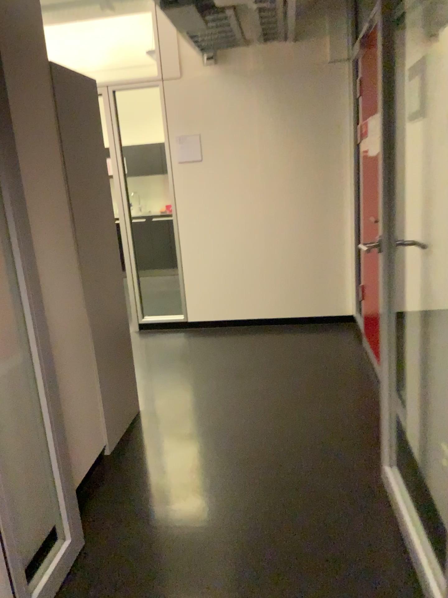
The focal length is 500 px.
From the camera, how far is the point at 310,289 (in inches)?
173

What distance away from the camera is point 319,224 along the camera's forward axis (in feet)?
13.9

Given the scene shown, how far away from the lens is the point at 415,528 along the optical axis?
1740 millimetres

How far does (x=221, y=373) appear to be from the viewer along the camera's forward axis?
350cm

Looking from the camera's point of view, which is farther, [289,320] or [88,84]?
[289,320]

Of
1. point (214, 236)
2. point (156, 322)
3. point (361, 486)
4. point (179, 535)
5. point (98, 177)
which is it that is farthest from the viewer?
point (156, 322)

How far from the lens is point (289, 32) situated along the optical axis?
3773mm

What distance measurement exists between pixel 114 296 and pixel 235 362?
1282mm

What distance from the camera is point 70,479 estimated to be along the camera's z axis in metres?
1.96

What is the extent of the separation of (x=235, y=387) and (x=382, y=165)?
1.80m

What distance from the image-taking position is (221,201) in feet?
14.1

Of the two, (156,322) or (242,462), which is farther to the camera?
(156,322)

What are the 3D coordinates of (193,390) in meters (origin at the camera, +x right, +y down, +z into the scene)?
(-0.19, 0.64, 3.26)

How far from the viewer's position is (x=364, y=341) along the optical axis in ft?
11.5

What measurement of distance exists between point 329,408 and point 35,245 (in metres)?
1.85

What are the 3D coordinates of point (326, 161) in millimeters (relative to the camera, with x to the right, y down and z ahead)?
(855, -1081, 4113)

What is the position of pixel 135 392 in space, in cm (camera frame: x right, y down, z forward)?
(-53, 60, 300)

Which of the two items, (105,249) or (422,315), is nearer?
(422,315)

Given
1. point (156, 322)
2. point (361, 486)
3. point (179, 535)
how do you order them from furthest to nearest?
point (156, 322)
point (361, 486)
point (179, 535)

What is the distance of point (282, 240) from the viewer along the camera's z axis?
4.31m

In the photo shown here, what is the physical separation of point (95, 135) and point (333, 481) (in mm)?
2032

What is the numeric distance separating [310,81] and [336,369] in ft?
7.47

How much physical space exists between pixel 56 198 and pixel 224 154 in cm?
235
